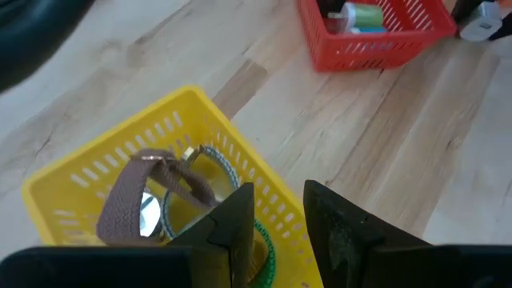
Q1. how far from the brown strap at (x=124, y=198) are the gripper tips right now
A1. about 77 mm

